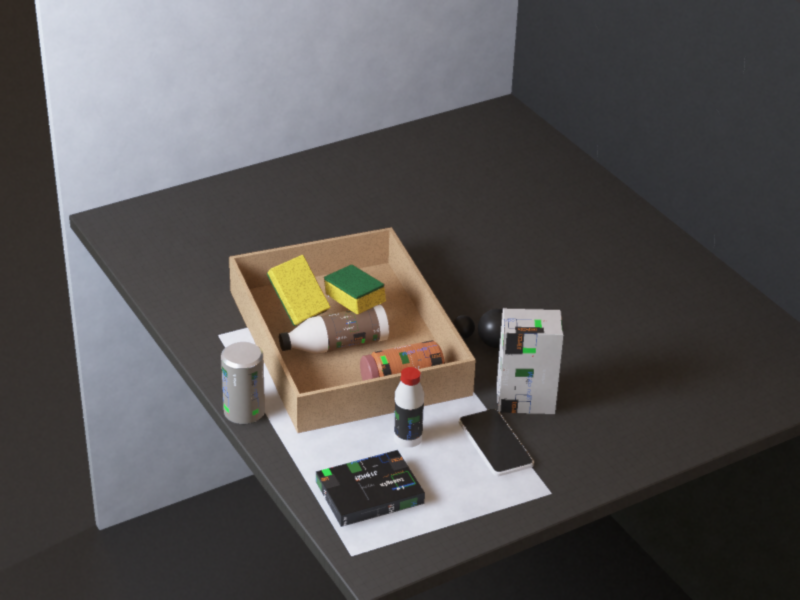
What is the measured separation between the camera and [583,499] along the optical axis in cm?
249.2

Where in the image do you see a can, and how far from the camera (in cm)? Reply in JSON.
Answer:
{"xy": [243, 382], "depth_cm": 255.4}

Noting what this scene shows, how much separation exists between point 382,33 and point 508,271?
0.589 meters

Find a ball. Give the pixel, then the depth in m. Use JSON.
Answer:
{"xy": [464, 326], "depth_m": 2.779}

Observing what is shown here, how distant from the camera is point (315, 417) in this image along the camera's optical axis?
2.589m

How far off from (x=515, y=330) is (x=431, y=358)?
17.2 centimetres

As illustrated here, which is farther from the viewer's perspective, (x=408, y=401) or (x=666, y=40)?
(x=666, y=40)

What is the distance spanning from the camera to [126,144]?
305.9cm

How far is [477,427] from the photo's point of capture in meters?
2.606

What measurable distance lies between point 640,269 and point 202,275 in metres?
0.793

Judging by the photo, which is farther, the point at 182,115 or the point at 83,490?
the point at 83,490

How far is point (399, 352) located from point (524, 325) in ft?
0.720

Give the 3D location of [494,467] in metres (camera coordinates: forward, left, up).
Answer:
(2.532, -0.146, -0.259)

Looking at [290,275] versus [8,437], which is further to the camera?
[8,437]

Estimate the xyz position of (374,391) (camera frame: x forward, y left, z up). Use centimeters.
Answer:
(260.0, 4.0, -14.5)

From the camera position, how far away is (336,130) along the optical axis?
3302mm

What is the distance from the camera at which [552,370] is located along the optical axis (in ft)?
8.519

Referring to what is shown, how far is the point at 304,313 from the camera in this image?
2.740m

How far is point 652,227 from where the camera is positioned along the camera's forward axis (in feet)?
10.157
